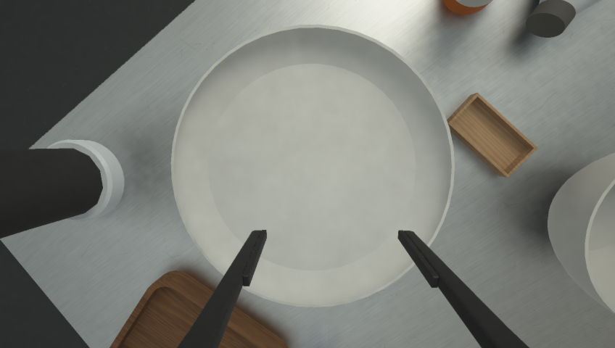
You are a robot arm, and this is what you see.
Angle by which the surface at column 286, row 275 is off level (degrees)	25
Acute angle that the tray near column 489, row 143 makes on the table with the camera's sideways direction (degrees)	42
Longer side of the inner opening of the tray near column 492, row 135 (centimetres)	7.5
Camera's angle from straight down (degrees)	7
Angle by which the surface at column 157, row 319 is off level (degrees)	0
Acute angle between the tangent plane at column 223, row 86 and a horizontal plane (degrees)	31
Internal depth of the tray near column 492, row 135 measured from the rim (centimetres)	1.0
